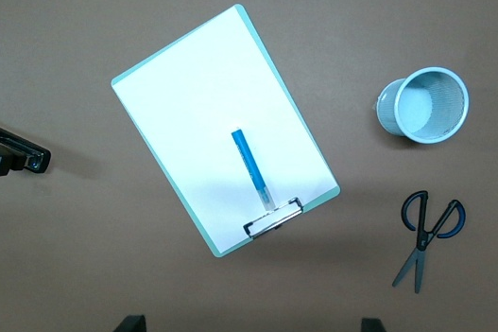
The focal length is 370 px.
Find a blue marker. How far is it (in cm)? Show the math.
Location: (237, 135)
Edge pixels: (235, 130), (271, 210)
Span in the image = √((271 - 235)² + (210 - 130)²) = 88 px
Actual span ≈ 13.0 cm
Depth = focal length × actual span / span in the image = 370 × 13.0 / 88 = 54.7 cm
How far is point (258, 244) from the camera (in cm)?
57.4
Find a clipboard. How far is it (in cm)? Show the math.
Location: (213, 84)
Edge pixels: (175, 41), (275, 228)
Span in the image = √((275 - 175)² + (228 - 41)²) = 212 px
Actual span ≈ 30.9 cm
Depth = focal length × actual span / span in the image = 370 × 30.9 / 212 = 53.9 cm
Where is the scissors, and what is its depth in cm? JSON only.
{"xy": [424, 237], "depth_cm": 56.4}
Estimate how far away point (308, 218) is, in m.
0.56
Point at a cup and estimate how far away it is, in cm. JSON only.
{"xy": [422, 107], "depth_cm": 52.1}
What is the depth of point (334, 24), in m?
0.52
